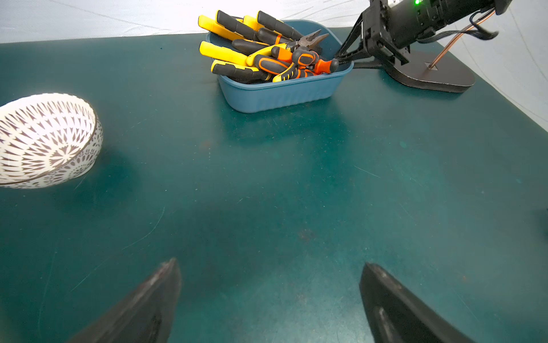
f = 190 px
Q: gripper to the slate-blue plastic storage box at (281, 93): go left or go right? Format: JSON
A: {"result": "right"}
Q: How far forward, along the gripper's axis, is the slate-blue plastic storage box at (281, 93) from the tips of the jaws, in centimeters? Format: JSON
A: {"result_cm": 26.4}
